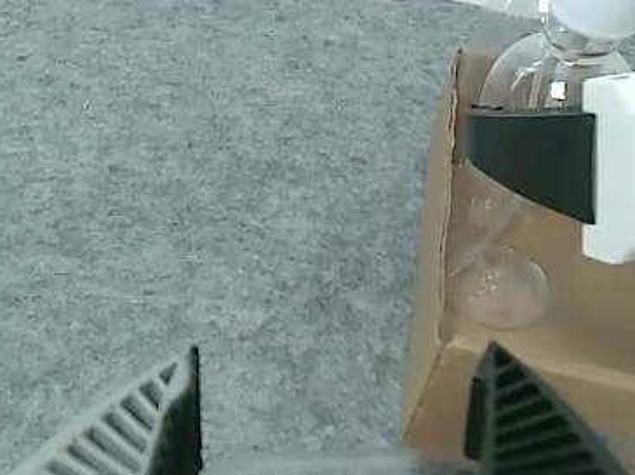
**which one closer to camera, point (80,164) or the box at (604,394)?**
the box at (604,394)

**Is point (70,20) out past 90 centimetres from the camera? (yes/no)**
no

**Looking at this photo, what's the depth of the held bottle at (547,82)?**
approx. 22.2 centimetres

